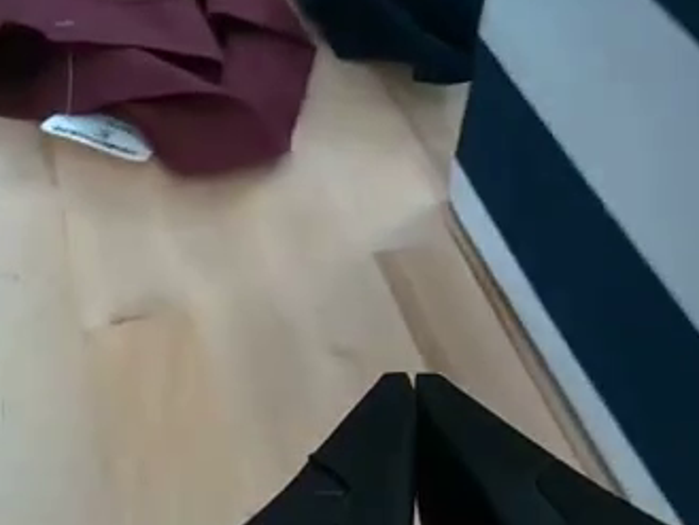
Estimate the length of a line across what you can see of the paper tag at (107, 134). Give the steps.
Physical span ≈ 5.0 cm
Endpoints: (51, 116), (152, 150)
Span in the image = √((152 - 51)² + (150 - 116)²) = 107 px
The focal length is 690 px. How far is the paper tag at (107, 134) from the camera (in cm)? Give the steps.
Distance from the camera = focal length · physical span / span in the image = 690 · 5.0 / 107 = 32.2 cm
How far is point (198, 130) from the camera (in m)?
0.332
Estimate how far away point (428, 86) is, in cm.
42.1
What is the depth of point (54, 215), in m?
0.311
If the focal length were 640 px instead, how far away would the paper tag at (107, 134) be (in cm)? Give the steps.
Distance from the camera = focal length · physical span / span in the image = 640 · 5.0 / 107 = 29.9 cm
